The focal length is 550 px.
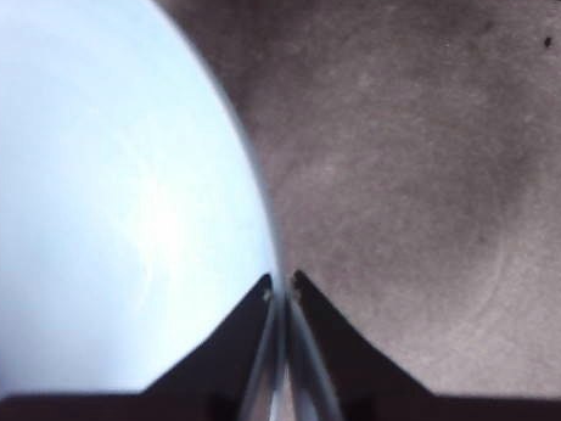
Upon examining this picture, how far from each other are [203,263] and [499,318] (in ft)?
0.457

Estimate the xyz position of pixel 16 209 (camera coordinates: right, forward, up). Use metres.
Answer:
(-0.082, 0.172, 0.000)

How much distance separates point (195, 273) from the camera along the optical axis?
6.14 inches

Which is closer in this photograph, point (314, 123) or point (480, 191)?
point (480, 191)

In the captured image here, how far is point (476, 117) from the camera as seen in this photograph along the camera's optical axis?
23.1cm

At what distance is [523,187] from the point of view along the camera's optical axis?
0.226 meters

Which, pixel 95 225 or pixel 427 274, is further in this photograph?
pixel 427 274

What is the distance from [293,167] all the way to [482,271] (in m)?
0.096

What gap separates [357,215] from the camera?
252 millimetres

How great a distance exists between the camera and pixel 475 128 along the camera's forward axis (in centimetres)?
23.2

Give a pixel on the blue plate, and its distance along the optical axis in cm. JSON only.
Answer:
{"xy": [44, 197], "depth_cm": 16.8}

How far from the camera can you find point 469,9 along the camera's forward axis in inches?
9.09

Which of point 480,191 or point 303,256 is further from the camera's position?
point 303,256

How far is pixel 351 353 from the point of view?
9.3cm

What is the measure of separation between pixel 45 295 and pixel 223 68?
14.8cm

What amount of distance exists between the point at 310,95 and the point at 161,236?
12.7 centimetres

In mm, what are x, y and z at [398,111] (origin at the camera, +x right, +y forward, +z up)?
(53, 244, 45)

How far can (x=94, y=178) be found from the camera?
163 millimetres
